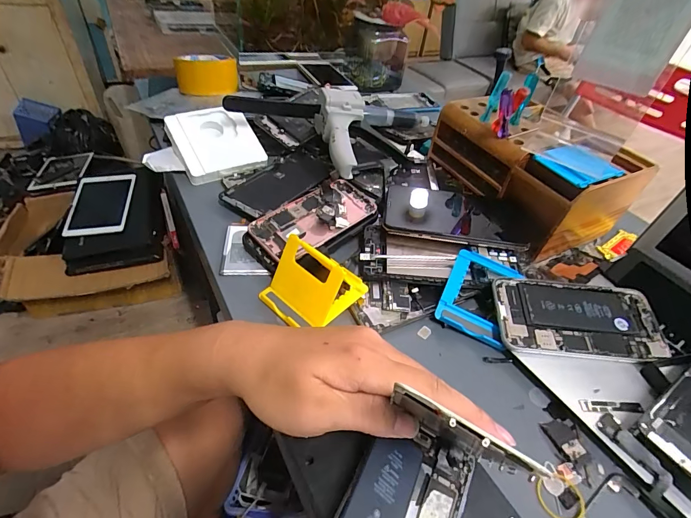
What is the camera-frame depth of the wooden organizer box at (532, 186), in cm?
45.2
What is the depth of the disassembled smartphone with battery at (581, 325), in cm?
33.9
